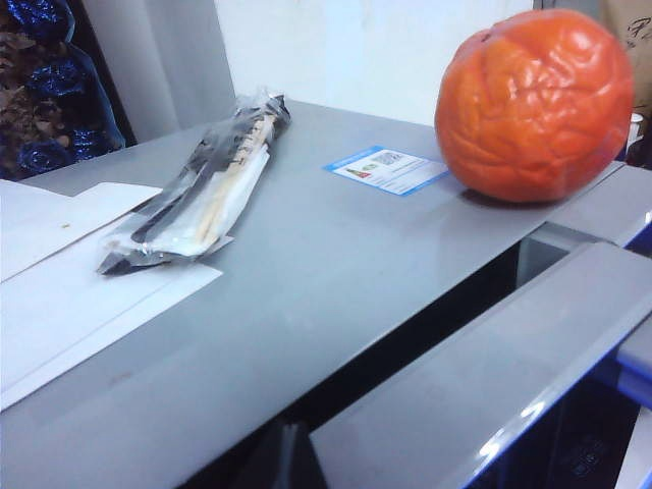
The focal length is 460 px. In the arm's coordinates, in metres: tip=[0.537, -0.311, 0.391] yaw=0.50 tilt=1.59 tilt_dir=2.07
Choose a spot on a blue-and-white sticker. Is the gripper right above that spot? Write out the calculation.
Blue-and-white sticker: pixel (386, 170)
Going straight down, the gripper lands at: (306, 488)
Error right in the picture ≈ 0.034 m
Error up in the picture ≈ 0.177 m
Picture right, in the arm's axes = (cos(yaw), sin(yaw)) = (cos(0.50), sin(0.50)) = (0.878, 0.479)
Picture up, in the arm's axes = (-sin(yaw), cos(yaw)) = (-0.479, 0.878)
Move = error right × picture right + error up × picture up = 0.034 × (0.878, 0.479) + 0.177 × (-0.479, 0.878) = (-0.055, 0.172) m
Target = tip + move = (0.537, -0.311) + (-0.055, 0.172) = (0.482, -0.139) m
Distance to move = √((-0.055)² + 0.172²) = 0.181 m
Lined up (within 0.02 m)? 0.181 ≥ 0.02, so no
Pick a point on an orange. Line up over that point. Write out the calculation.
Orange: pixel (534, 102)
Going straight down, the gripper lands at: (306, 488)
Error right in the picture ≈ 0.084 m
Error up in the picture ≈ 0.101 m
Picture right, in the arm's axes = (cos(yaw), sin(yaw)) = (cos(0.50), sin(0.50)) = (0.878, 0.479)
Picture up, in the arm's axes = (-sin(yaw), cos(yaw)) = (-0.479, 0.878)
Move = error right × picture right + error up × picture up = 0.084 × (0.878, 0.479) + 0.101 × (-0.479, 0.878) = (0.025, 0.129) m
Target = tip + move = (0.537, -0.311) + (0.025, 0.129) = (0.562, -0.182) m
Distance to move = √(0.025² + 0.129²) = 0.131 m
Lined up before the move (within 0.02 m)? 0.131 ≥ 0.02, so no
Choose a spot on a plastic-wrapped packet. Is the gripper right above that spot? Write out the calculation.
Plastic-wrapped packet: pixel (208, 188)
Going straight down, the gripper lands at: (306, 488)
Error right in the picture ≈ -0.057 m
Error up in the picture ≈ 0.153 m
Picture right, in the arm's axes = (cos(yaw), sin(yaw)) = (cos(0.50), sin(0.50)) = (0.878, 0.479)
Picture up, in the arm's axes = (-sin(yaw), cos(yaw)) = (-0.479, 0.878)
Move = error right × picture right + error up × picture up = -0.057 × (0.878, 0.479) + 0.153 × (-0.479, 0.878) = (-0.123, 0.107) m
Target = tip + move = (0.537, -0.311) + (-0.123, 0.107) = (0.414, -0.204) m
Distance to move = √((-0.123)² + 0.107²) = 0.163 m
Lined up (within 0.02 m)? 0.163 ≥ 0.02, so no
